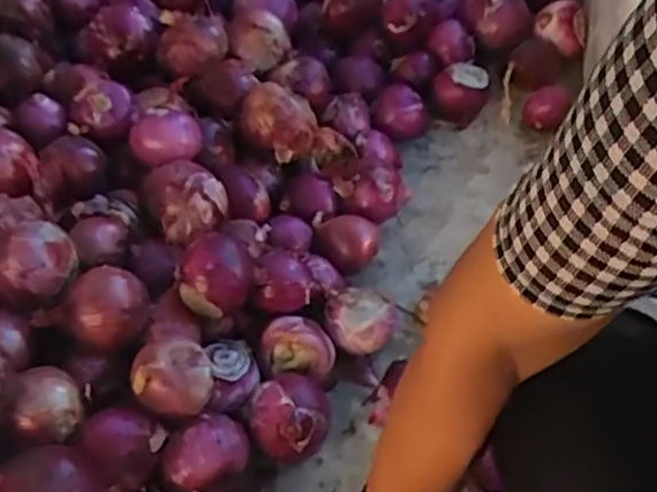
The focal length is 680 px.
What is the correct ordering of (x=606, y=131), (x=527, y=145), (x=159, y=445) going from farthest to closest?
(x=527, y=145) > (x=159, y=445) > (x=606, y=131)

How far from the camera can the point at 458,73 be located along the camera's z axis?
3.479 ft

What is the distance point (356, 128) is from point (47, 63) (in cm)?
44.3

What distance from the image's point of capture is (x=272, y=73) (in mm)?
989

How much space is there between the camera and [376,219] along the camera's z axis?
0.951 meters

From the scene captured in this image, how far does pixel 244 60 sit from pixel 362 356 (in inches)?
17.98

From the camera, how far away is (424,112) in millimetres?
1044

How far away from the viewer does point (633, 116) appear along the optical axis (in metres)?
0.269

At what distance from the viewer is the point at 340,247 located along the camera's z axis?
0.874 metres

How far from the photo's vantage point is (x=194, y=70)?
3.055ft

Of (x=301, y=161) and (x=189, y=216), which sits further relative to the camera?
(x=301, y=161)

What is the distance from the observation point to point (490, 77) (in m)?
1.080

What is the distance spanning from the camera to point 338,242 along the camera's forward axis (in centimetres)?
87.5

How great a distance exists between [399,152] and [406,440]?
2.126ft

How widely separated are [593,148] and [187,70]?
73.0 cm

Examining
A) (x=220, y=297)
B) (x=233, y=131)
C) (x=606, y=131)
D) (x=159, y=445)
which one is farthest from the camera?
(x=233, y=131)

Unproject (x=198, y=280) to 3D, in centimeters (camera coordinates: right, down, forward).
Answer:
(-13.8, 3.7, 71.7)

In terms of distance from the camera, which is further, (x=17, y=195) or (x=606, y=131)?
(x=17, y=195)

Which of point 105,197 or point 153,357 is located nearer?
point 153,357

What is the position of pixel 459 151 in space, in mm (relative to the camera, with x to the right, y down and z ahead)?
(202, -146, 1053)

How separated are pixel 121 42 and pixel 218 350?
40.6 cm

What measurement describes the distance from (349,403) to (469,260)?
419 mm

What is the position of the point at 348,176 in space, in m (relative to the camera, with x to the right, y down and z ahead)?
(0.028, -0.095, 0.931)
